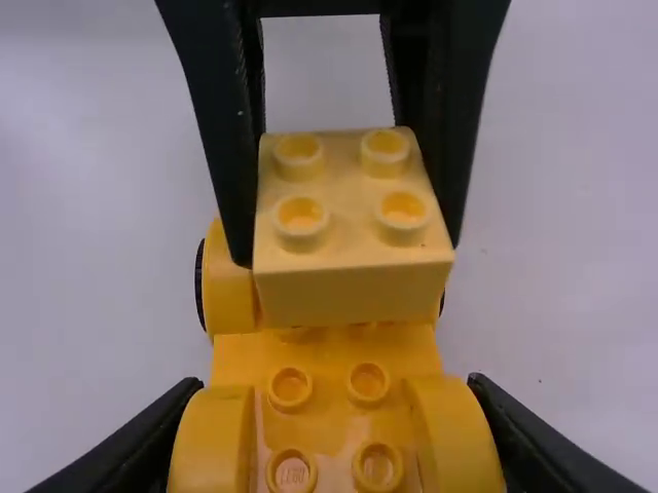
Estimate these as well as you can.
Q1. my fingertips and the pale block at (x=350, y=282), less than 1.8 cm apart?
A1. No.

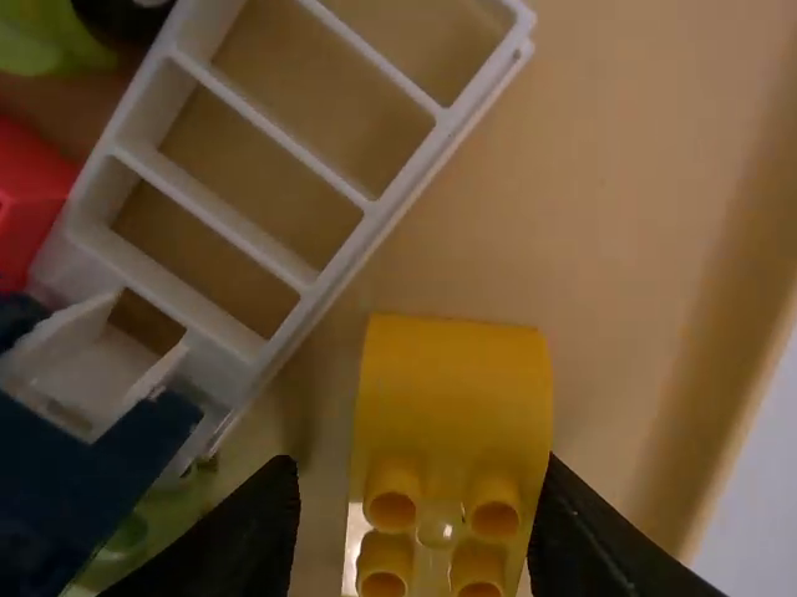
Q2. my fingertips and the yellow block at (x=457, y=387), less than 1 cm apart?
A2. No.

